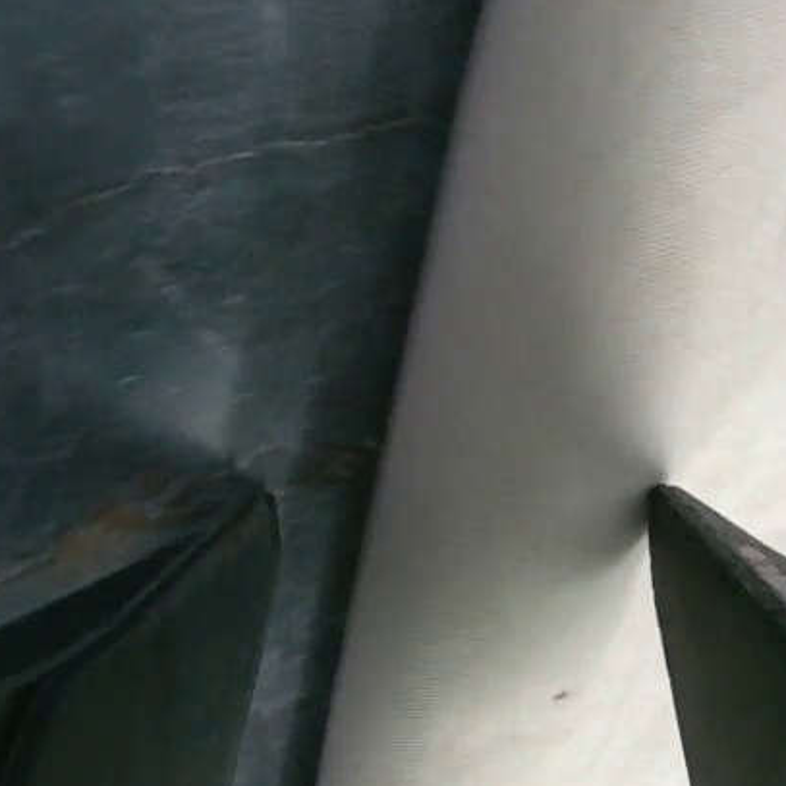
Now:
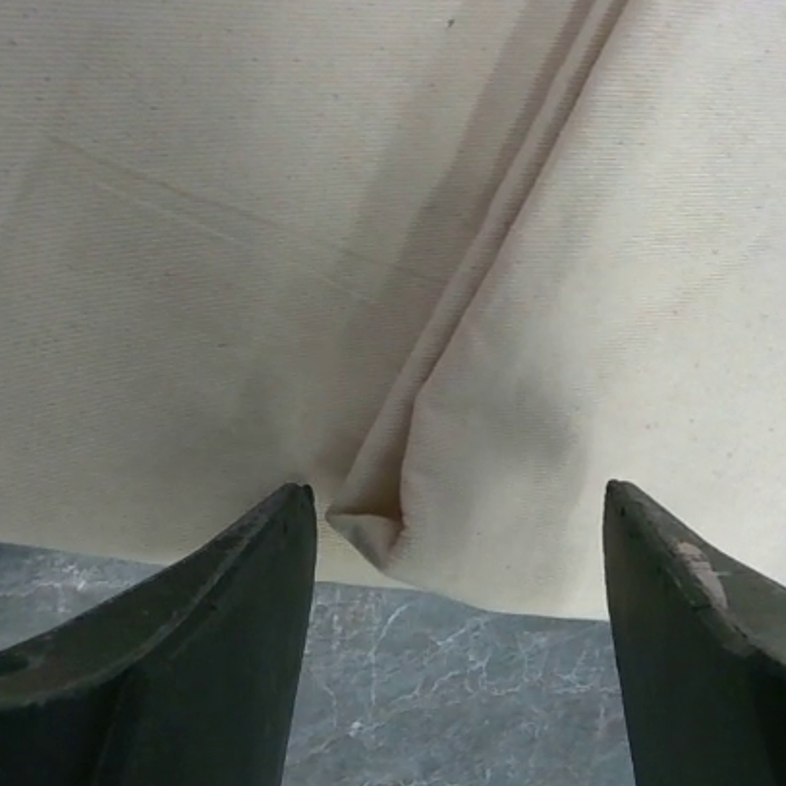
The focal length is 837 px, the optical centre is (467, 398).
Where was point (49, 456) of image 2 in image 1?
out of view
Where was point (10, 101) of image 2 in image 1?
out of view
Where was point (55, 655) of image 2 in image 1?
on the gripper
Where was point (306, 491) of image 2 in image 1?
on the gripper
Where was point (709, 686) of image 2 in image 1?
on the gripper
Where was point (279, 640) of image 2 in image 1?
on the gripper
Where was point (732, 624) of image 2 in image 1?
on the gripper
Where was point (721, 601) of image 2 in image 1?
on the gripper
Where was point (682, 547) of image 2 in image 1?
on the gripper
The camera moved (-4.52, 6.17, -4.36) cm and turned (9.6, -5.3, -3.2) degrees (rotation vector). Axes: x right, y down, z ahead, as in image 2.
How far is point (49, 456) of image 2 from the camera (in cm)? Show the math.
Match in image 1: out of view, so can't triangulate
Depth: about 13.6 cm
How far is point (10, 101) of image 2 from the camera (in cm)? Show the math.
Match in image 1: out of view, so can't triangulate
Depth: about 11.8 cm
